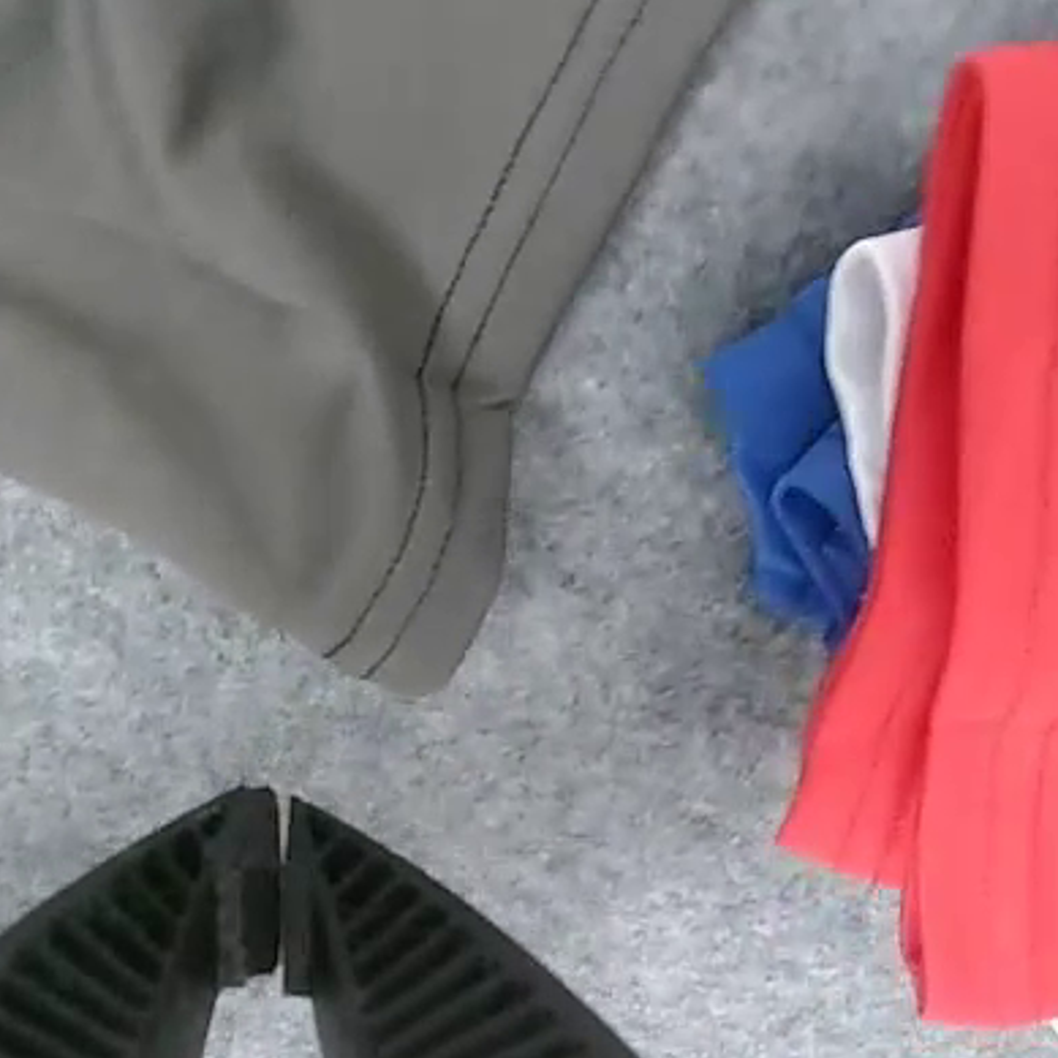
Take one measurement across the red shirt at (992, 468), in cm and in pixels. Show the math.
True span ≈ 14.8 cm
Edges: (992, 50), (992, 1026)
Apparent span = 1026 - 50 = 976 px
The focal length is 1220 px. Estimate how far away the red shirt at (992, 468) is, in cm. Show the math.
Depth = focal length * true span / apparent span = 1220 * 14.8 / 976 = 18.5 cm
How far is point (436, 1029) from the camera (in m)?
0.097
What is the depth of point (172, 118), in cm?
19.5
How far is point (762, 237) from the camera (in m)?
0.205
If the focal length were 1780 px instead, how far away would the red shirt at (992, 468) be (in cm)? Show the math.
Depth = focal length * true span / apparent span = 1780 * 14.8 / 976 = 27.0 cm
